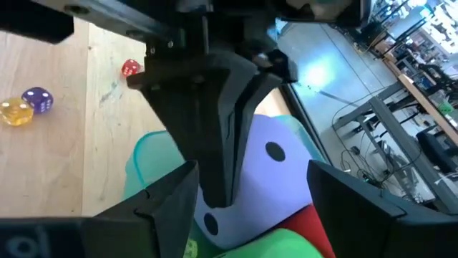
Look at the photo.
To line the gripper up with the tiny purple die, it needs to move 152 millimetres to the left.
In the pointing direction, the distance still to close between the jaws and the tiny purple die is 69 millimetres.
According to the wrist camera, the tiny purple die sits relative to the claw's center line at 20 millimetres up.
